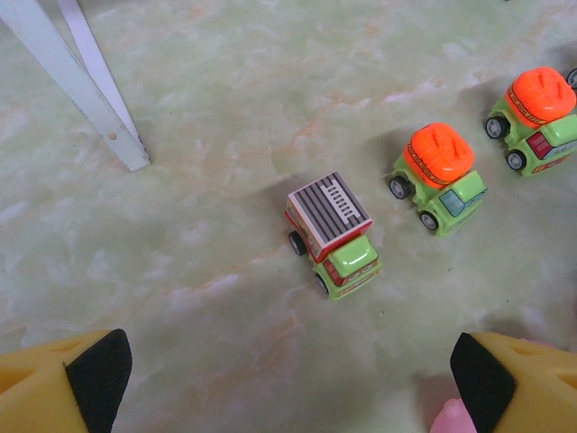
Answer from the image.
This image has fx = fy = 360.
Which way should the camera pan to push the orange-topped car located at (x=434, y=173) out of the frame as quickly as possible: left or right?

left

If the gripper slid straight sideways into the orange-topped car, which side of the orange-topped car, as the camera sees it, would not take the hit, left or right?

right

